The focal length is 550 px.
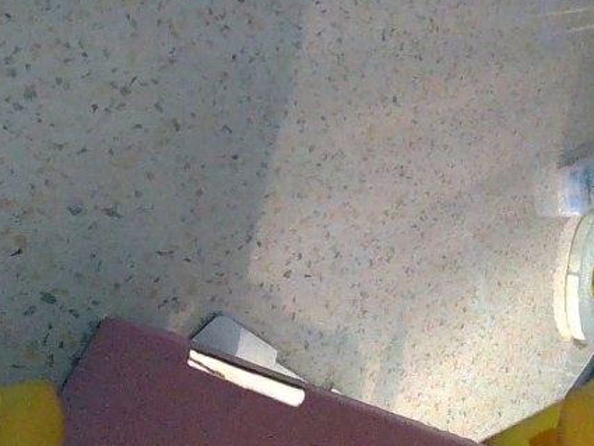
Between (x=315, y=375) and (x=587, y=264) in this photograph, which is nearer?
(x=315, y=375)

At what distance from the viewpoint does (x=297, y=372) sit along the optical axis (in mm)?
234

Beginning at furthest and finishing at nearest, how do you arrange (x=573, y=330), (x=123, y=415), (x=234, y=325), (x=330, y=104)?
(x=573, y=330) > (x=330, y=104) > (x=234, y=325) > (x=123, y=415)

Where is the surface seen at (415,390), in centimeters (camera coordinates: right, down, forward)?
(6.6, 9.3, 30.4)

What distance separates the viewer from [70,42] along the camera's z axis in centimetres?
15.8

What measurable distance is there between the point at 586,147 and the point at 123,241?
18.36 inches

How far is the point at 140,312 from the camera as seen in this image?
0.179 meters

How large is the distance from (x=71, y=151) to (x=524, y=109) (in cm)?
33.6

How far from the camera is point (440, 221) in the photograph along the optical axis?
0.315 m

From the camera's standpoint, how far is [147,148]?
0.178 meters

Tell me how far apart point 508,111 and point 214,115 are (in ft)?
0.833

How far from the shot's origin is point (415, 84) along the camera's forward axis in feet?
0.949

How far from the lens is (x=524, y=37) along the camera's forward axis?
1.275ft

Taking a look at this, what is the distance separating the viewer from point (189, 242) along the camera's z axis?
0.191m

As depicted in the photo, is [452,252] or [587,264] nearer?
[452,252]

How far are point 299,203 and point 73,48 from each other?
107 millimetres

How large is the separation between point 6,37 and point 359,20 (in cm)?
15.8

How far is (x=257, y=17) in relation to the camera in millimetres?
208

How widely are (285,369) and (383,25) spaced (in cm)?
17.0

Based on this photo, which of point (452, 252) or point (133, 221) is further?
point (452, 252)

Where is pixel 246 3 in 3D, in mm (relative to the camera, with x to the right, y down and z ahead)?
(-19, -83, 204)

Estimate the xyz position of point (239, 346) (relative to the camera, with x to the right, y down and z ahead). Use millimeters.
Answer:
(-22, 47, 208)

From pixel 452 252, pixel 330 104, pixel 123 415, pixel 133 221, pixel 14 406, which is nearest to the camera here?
pixel 14 406
